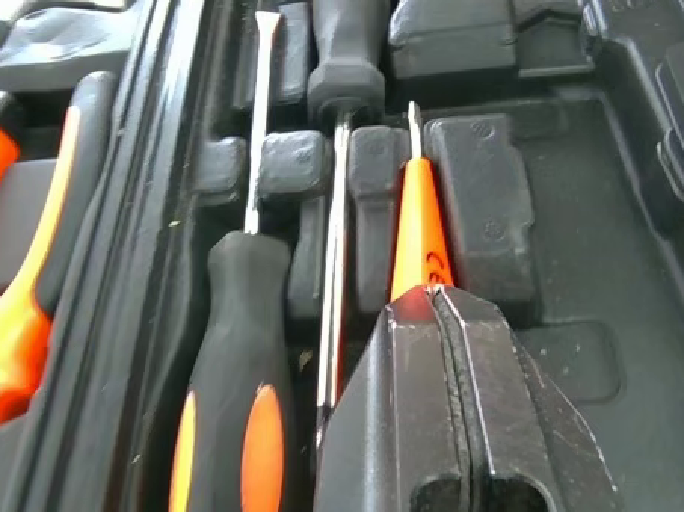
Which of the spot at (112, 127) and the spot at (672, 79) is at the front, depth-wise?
the spot at (672, 79)
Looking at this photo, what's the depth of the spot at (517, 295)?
11.9 cm
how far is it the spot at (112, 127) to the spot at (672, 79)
13.7 cm
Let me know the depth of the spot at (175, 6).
18.1 cm
